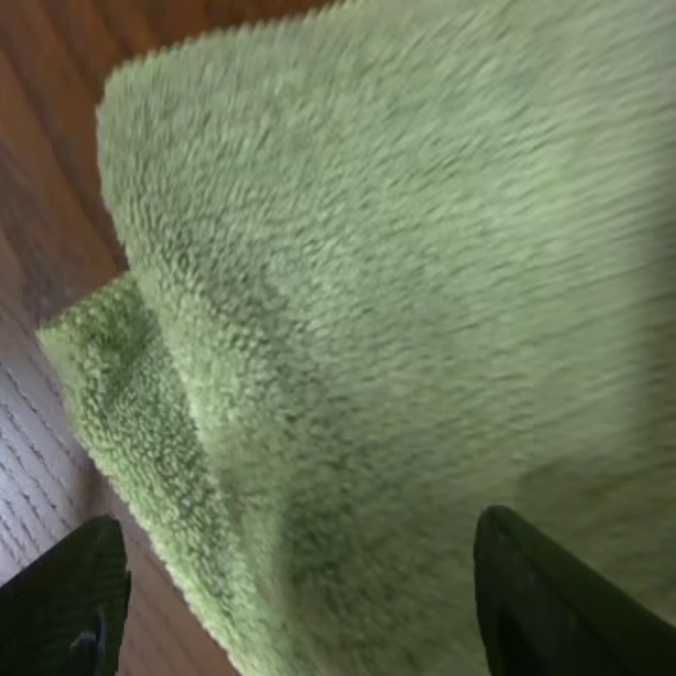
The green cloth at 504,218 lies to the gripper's right.
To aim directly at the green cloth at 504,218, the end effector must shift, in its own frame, up.
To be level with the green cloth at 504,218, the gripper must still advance 1.8 inches.
